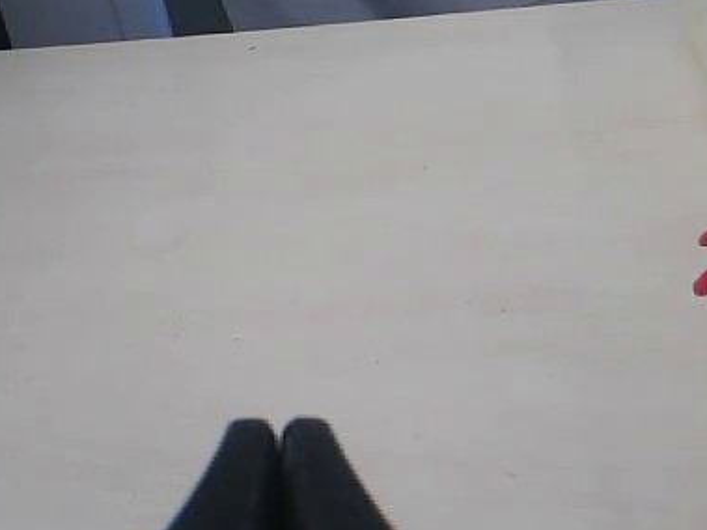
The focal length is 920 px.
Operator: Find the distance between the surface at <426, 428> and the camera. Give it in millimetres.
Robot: 349
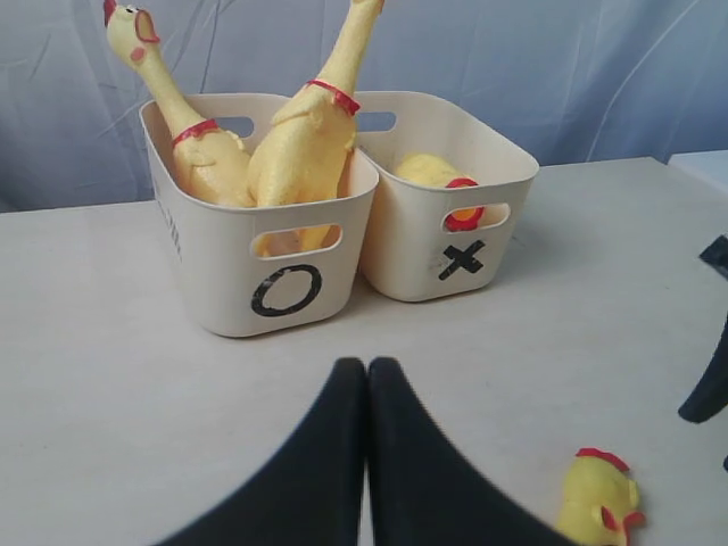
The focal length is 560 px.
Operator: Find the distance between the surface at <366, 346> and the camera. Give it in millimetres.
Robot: 524
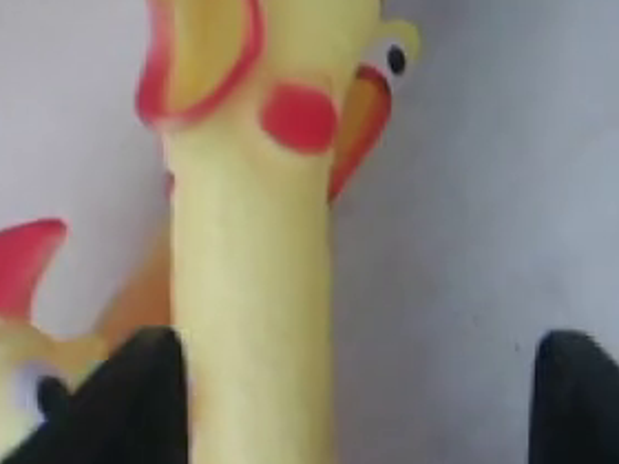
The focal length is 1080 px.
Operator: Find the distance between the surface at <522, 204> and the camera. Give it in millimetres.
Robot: 256
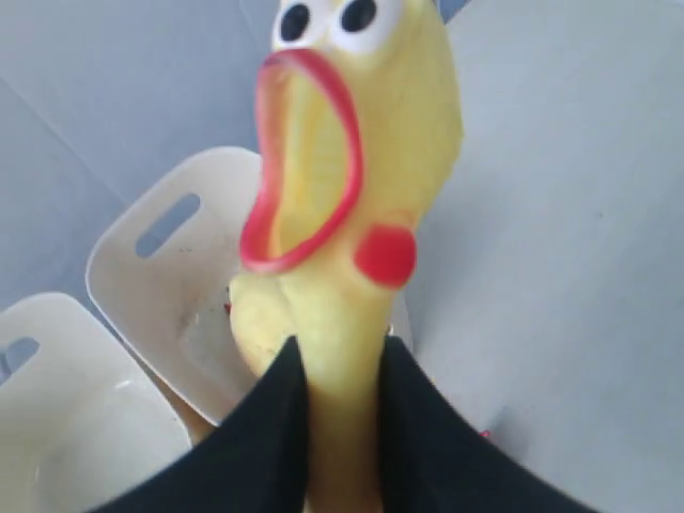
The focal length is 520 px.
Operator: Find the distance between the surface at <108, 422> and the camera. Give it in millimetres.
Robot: 506
